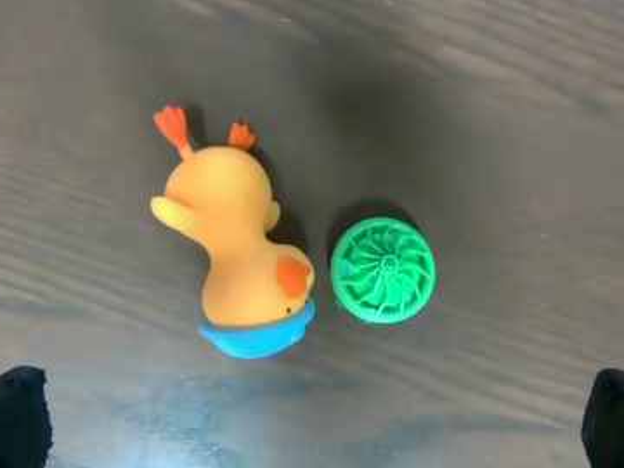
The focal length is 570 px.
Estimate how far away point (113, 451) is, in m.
0.267
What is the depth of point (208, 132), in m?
0.312
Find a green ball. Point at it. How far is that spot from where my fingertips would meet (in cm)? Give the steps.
Where the fingertips would meet: at (303, 399), depth: about 9.5 cm
Green ball: at (383, 269), depth: about 27.1 cm
Ahead = object depth - fingertip depth = 27.1 - 9.5 = 17.6 cm
Right of the fingertips: about 3.7 cm
Down from the fingertips: about -0.1 cm
Total distance = sqrt(ahead^2 + right^2 + down^2) = sqrt(17.6^2 + 3.7^2 + (-0.1)^2) = 18.0 cm
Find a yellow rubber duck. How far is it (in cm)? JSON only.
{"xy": [238, 255], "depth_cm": 25.1}
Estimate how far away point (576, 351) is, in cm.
29.9
